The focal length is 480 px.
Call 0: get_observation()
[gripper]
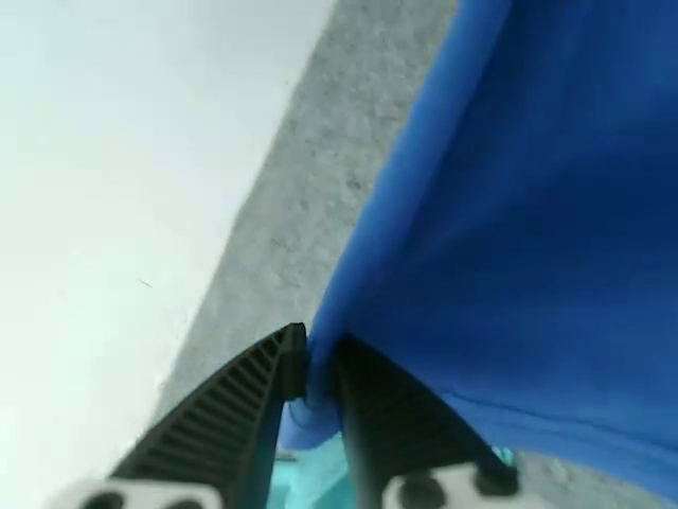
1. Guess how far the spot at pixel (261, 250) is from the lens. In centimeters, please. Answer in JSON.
{"result_cm": 36.9}
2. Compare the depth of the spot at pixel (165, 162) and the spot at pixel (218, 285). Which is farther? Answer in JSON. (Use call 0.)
{"result": "spot at pixel (218, 285)"}
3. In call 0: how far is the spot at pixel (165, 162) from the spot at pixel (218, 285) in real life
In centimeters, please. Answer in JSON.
{"result_cm": 11.7}
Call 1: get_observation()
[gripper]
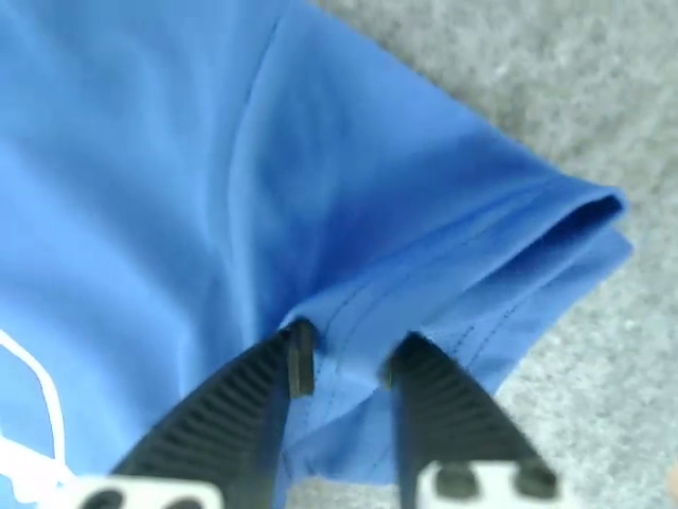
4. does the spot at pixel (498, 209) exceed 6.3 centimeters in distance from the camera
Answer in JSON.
{"result": true}
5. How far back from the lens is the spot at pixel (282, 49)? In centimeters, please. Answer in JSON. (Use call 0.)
{"result_cm": 33.2}
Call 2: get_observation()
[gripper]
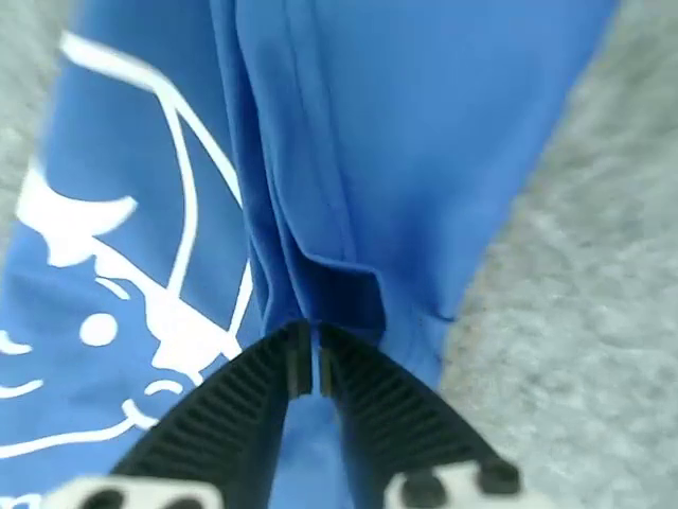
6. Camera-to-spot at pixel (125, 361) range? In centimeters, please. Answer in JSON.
{"result_cm": 14.7}
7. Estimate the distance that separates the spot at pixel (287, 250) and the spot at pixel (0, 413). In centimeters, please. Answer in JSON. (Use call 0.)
{"result_cm": 26.0}
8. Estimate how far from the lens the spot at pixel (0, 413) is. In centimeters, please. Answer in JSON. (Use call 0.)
{"result_cm": 37.2}
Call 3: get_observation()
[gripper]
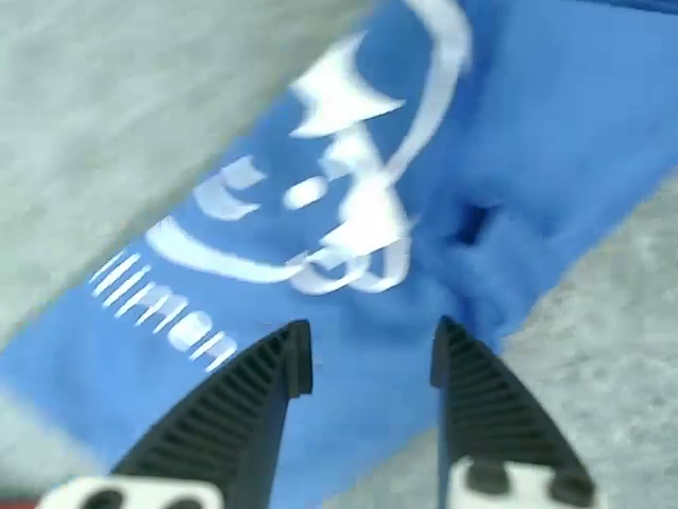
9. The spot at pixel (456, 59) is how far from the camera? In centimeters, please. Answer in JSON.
{"result_cm": 18.1}
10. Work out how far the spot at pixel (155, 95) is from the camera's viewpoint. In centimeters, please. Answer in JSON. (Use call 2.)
{"result_cm": 12.6}
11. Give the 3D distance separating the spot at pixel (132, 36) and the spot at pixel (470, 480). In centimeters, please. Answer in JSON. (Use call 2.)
{"result_cm": 12.5}
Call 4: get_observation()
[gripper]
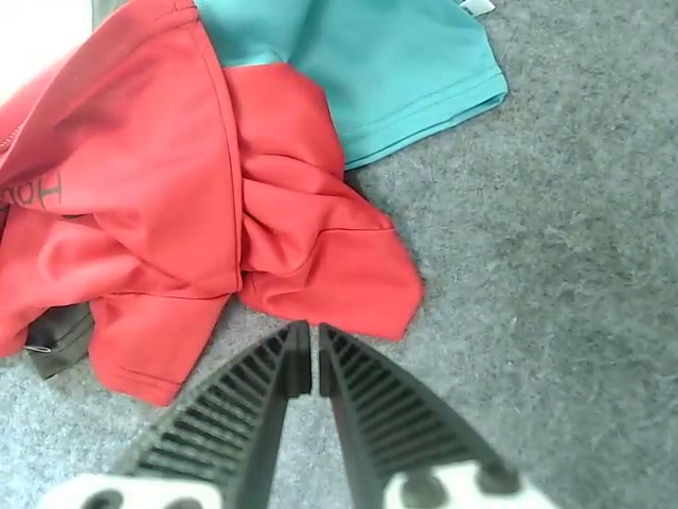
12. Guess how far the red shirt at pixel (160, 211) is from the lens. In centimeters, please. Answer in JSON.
{"result_cm": 23.1}
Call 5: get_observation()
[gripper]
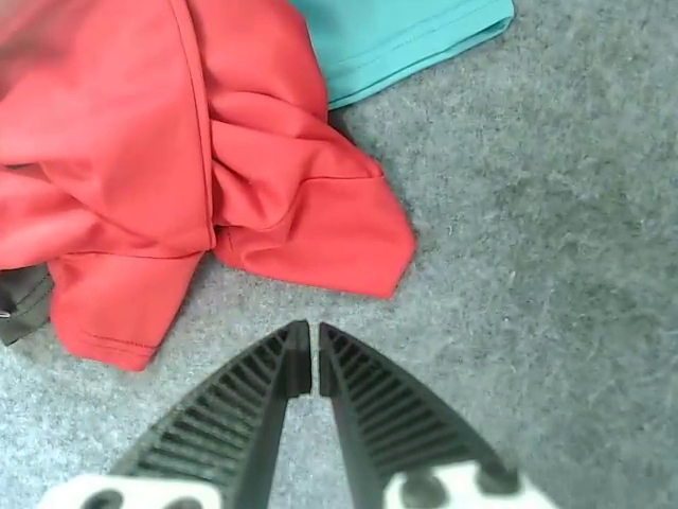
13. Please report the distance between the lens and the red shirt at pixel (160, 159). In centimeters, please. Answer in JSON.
{"result_cm": 20.6}
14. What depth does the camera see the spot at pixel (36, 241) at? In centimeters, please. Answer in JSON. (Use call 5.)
{"result_cm": 21.5}
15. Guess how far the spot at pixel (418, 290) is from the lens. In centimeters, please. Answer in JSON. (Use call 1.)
{"result_cm": 11.8}
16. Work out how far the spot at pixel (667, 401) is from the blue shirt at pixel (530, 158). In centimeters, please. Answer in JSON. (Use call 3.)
{"result_cm": 13.5}
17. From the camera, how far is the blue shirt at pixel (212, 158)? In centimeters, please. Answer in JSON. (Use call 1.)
{"result_cm": 12.1}
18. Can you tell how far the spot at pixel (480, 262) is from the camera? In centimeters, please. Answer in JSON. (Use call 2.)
{"result_cm": 14.5}
